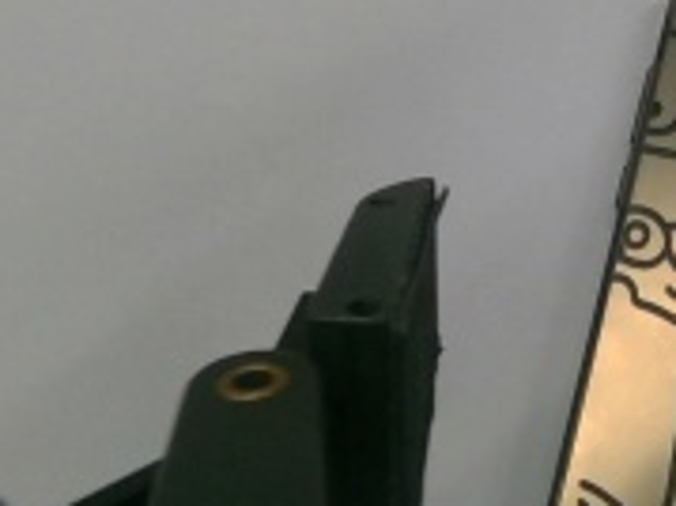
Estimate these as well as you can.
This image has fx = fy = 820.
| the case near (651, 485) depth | 14.3 cm |
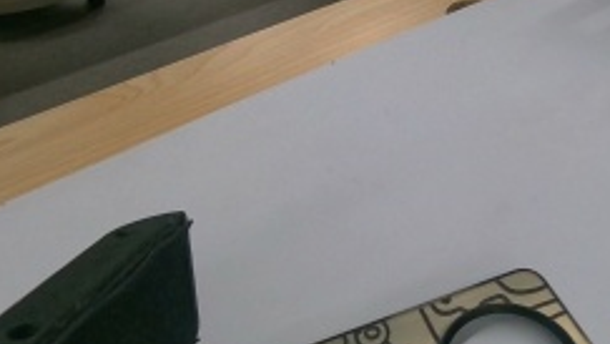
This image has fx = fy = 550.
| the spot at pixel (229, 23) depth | 161.5 cm |
